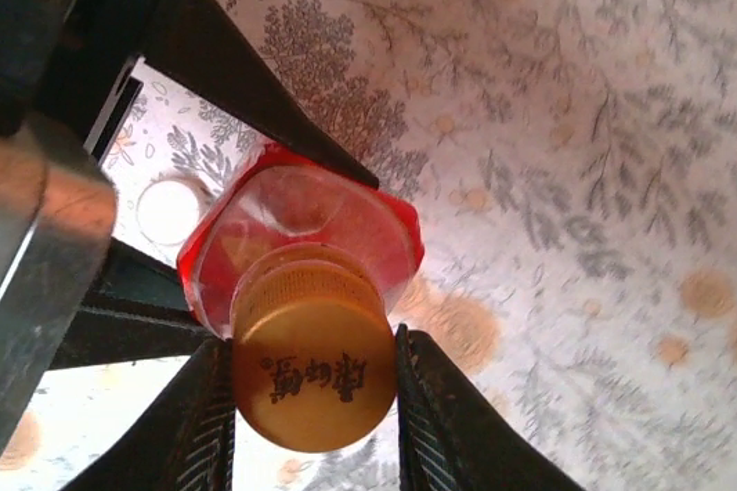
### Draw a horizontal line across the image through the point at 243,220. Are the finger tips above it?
no

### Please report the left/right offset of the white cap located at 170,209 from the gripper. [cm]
left: 7.9 cm

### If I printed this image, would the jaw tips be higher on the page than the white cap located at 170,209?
no

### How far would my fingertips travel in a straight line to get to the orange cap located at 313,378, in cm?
approximately 0.8 cm

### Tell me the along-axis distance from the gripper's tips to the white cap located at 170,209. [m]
approximately 0.203 m

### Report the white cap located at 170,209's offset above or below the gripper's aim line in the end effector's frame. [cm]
down: 8.5 cm

